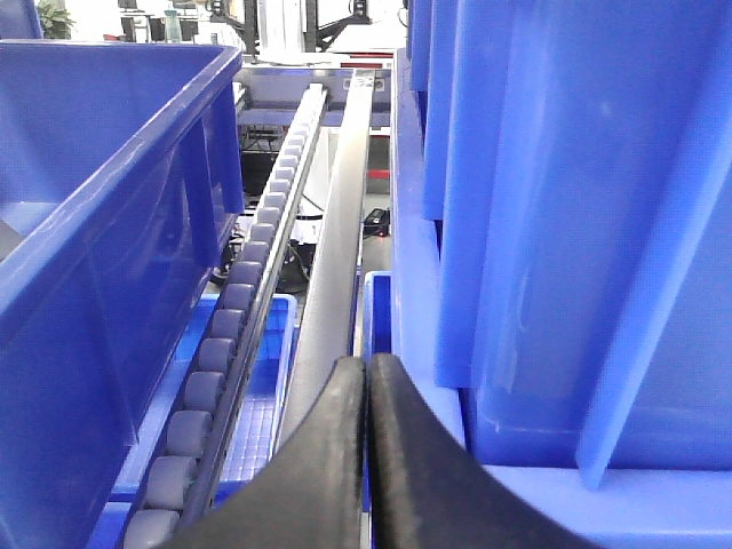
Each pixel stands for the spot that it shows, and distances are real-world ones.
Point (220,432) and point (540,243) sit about 32.4 centimetres from each other.
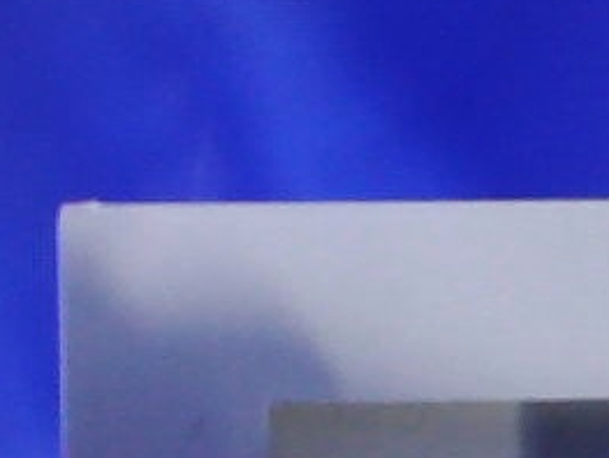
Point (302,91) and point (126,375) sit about 23.6 centimetres from each other.
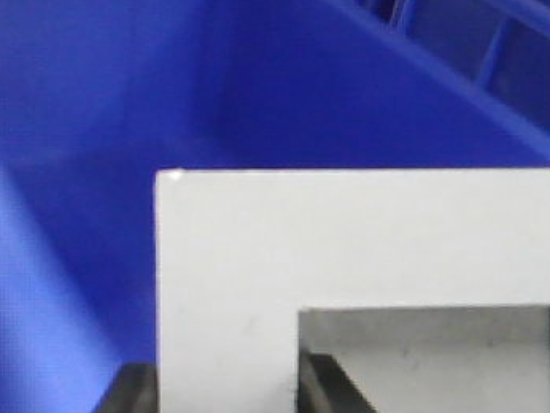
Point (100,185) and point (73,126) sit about 5.1 centimetres from each other.
